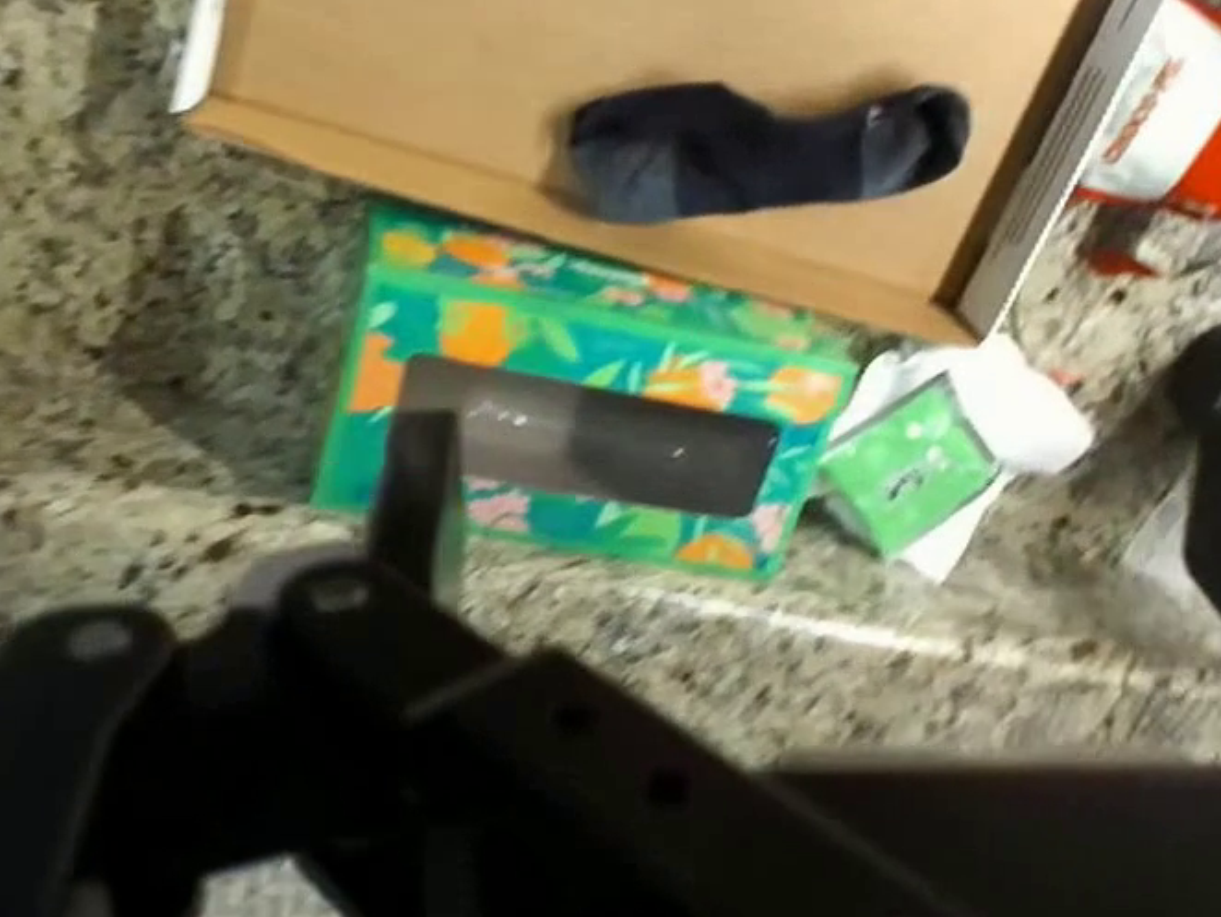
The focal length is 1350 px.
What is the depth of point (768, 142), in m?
0.638
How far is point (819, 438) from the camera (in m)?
0.632
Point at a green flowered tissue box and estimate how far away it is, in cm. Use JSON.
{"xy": [578, 406], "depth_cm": 60.6}
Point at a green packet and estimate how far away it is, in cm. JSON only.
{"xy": [908, 467], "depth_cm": 70.8}
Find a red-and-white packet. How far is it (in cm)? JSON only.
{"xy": [1196, 109], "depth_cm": 62.7}
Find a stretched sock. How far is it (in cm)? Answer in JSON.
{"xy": [760, 150], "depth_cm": 63.9}
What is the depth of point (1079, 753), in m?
0.717
